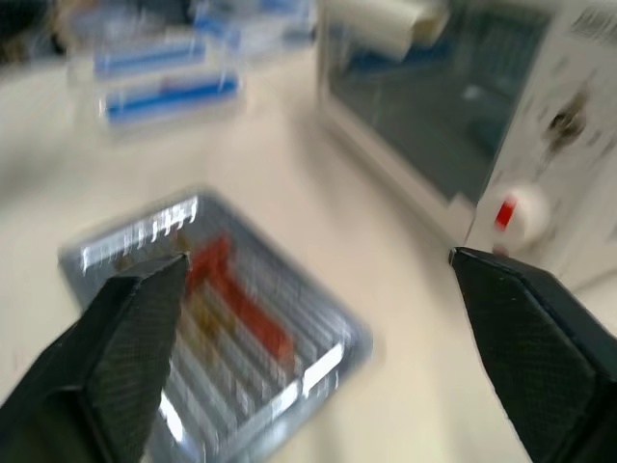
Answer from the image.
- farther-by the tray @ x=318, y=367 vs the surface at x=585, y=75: 7.1 centimetres.
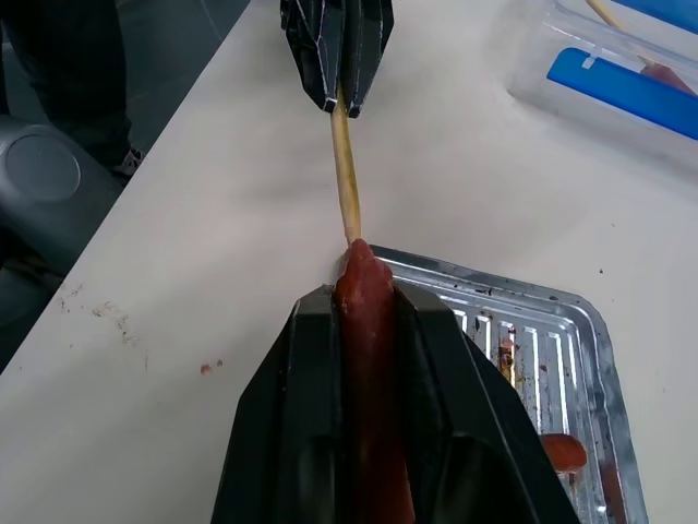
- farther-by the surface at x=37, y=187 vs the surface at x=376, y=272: 24.0 centimetres.
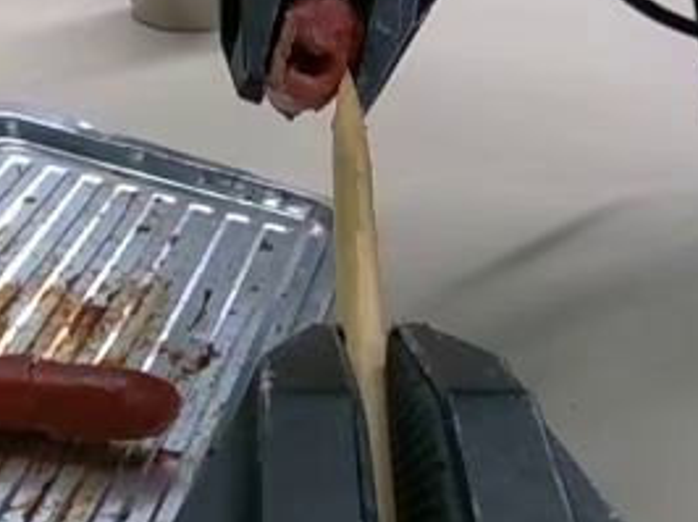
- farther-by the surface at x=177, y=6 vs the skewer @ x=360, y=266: 36.7 centimetres.
